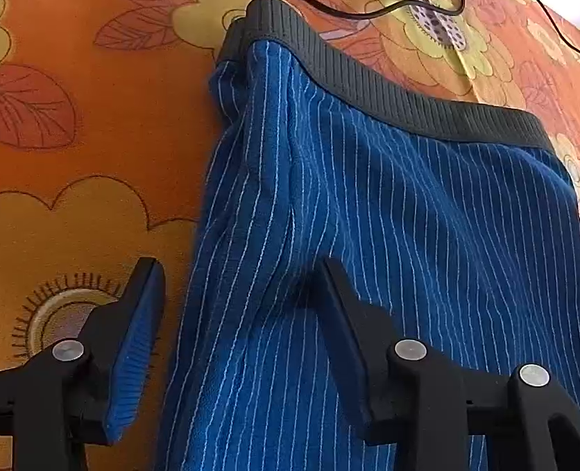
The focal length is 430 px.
The point at (541, 325) — depth?
A) 15.9cm
B) 5.4cm
C) 9.3cm
D) 27.3cm
A
Tell me how far into the scene the point at (249, 365) sits, measured from the camera.
A) 38.9cm
B) 21.1cm
C) 11.4cm
C
What's the depth to the point at (318, 322)?
A) 7.1cm
B) 4.0cm
C) 2.3cm
D) 12.5cm
D
Tell me the distance from the viewpoint to the point at (504, 263).
A) 10.1cm
B) 16.5cm
B
Which is further into the scene, the point at (498, 417) or the point at (313, 73)?
A) the point at (313, 73)
B) the point at (498, 417)
A
From this vantage point, how far off is the point at (33, 90)?
A) 28.0cm
B) 13.1cm
B
